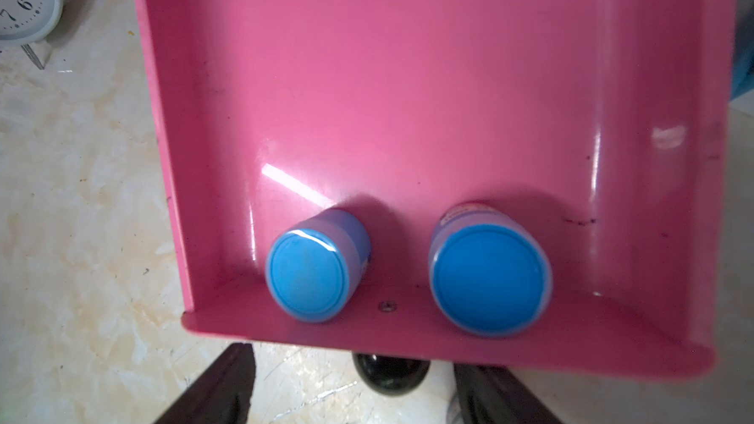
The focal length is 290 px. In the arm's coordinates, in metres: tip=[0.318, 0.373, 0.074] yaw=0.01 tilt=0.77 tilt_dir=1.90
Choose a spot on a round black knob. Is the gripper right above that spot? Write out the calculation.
Round black knob: at (394, 375)
Spot straight below the gripper: (360, 356)
Gap right in the image ≈ 0.012 m
Gap up in the image ≈ -0.006 m
Image right, in the arm's axes = (cos(yaw), sin(yaw)) = (cos(0.01), sin(0.01)) = (1.000, 0.010)
Image up, in the arm's axes = (-sin(yaw), cos(yaw)) = (-0.010, 1.000)
Move = gap right · image right + gap up · image up = 0.012 · (1.000, 0.010) + (-0.006) · (-0.010, 1.000) = (0.012, -0.006) m
New position = tip + move = (0.318, 0.373) + (0.012, -0.006) = (0.330, 0.367) m
Distance to move = √(0.012² + (-0.006)²) = 0.013 m
Lined up (within 0.02 m)? 0.013 < 0.02, so yes
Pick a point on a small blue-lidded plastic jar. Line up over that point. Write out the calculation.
Small blue-lidded plastic jar: at (318, 257)
Spot straight below the gripper: (360, 356)
Gap right in the image ≈ -0.010 m
Gap up in the image ≈ 0.032 m
Image right, in the arm's axes = (cos(yaw), sin(yaw)) = (cos(0.01), sin(0.01)) = (1.000, 0.010)
Image up, in the arm's axes = (-sin(yaw), cos(yaw)) = (-0.010, 1.000)
Move = gap right · image right + gap up · image up = -0.010 · (1.000, 0.010) + 0.032 · (-0.010, 1.000) = (-0.010, 0.032) m
New position = tip + move = (0.318, 0.373) + (-0.010, 0.032) = (0.308, 0.405) m
Distance to move = √((-0.010)² + 0.032²) = 0.034 m
Lined up before the move (within 0.02 m)? 0.034 ≥ 0.02, so no
